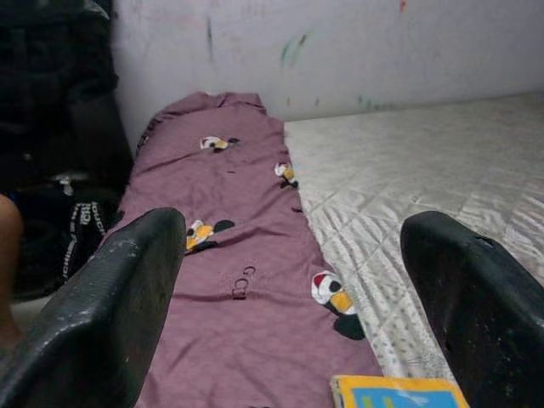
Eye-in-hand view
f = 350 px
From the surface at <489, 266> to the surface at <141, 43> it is 54.3 inches.
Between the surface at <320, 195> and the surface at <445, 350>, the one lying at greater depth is the surface at <320, 195>.
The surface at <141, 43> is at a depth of 47.7 inches.
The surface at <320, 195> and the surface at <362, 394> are 20.6 inches apart.
